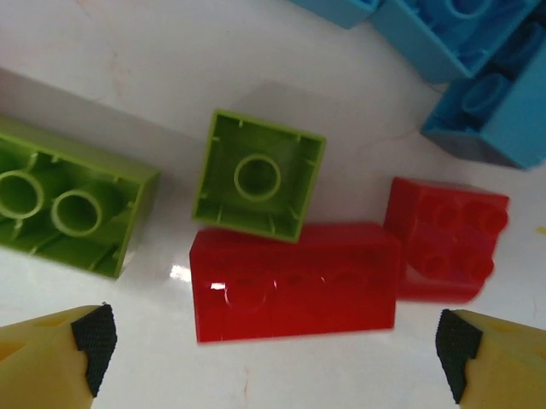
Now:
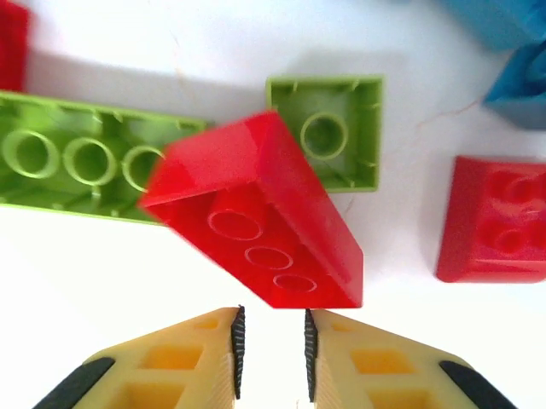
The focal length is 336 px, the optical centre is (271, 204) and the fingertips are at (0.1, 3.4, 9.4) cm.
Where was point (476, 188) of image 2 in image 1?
[409, 210]
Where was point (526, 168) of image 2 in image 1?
[454, 194]
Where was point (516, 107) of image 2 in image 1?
[449, 138]
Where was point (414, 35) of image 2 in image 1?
[356, 62]
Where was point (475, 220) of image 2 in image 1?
[407, 241]
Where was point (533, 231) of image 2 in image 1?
[457, 255]
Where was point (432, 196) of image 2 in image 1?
[369, 214]
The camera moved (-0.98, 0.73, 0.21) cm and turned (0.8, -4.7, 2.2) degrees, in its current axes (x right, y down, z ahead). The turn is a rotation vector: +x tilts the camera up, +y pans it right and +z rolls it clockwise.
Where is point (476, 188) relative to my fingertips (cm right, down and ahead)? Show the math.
Same point in image 1: (409, 210)
Lens distortion: small
Without the rotation = (409, 210) rotated by (-0.8, 4.7, -2.2) degrees = (443, 209)
Disparity in x = 443 - 476 = -33 px
Pixels from centre = 443 - 271 = 172 px
Depth = (focal length * move right - pixels from centre * move ahead) / disparity = (336 * (-0.98) - 172 * 0.21) / (-33) = (-329.28 - 36.12) / (-33) = -365.4 / (-33) = 11.1 cm
Right of the camera = (x - centre x) * depth / focal length = (476 - 271) * 11.1 / 336 = 6.8 cm
Down from the camera = (y - centre y) * depth / focal length = (188 - 204) * 11.1 / 336 = -0.5 cm
Offset = (right, down, depth) - fingertips = (6.8, -0.5, 11.1) - (0.1, 3.4, 9.4) = (6.7, -3.9, 1.7) cm
Would the fingertips close on that exact spot? no
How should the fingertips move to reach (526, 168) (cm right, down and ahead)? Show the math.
Same point in image 1: (454, 194)
Lens distortion: small
Without the rotation = (454, 194) rotated by (-0.8, 4.7, -2.2) degrees = (491, 190)
Disparity in x = 491 - 526 = -35 px
Pixels from centre = 491 - 271 = 220 px
Depth = (focal length * move right - pixels from centre * move ahead) / disparity = (336 * (-0.98) - 220 * 0.21) / (-35) = (-329.28 - 46.2) / (-35) = -375.48 / (-35) = 10.7 cm
Right of the camera = (x - centre x) * depth / focal length = (526 - 271) * 10.7 / 336 = 8.1 cm
Down from the camera = (y - centre y) * depth / focal length = (168 - 204) * 10.7 / 336 = -1.1 cm
Offset = (right, down, depth) - fingertips = (8.1, -1.1, 10.7) - (0.1, 3.4, 9.4) = (8.0, -4.5, 1.3) cm
Would the fingertips close on that exact spot? no
